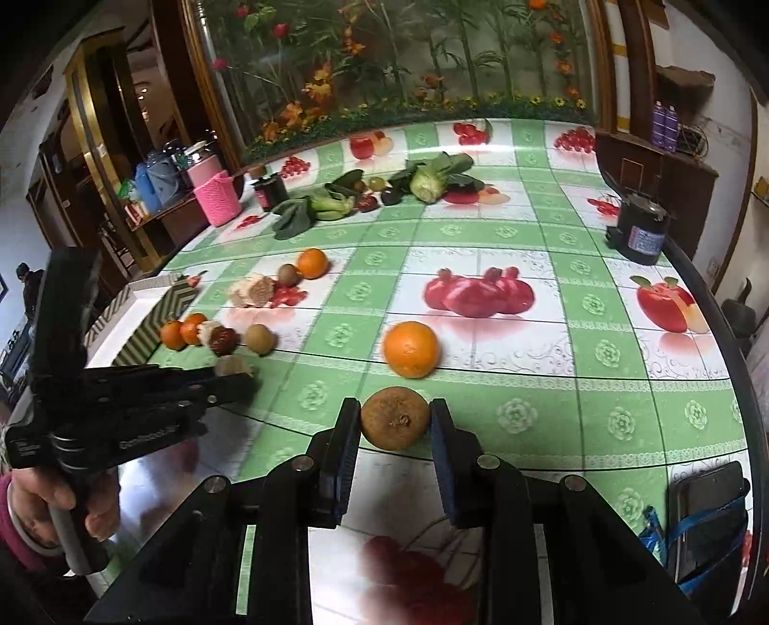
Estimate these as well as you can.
Operator: Sorting items by how far they are from the camera, closest first, does the round brown fruit located at (x=394, y=417) come after the loose orange located at (x=411, y=348)?
Robot: no
Operator: In a depth map from this camera where larger values mean farther, would the round brown fruit located at (x=394, y=417) have a larger value than the loose orange located at (x=411, y=348)?
Robot: no
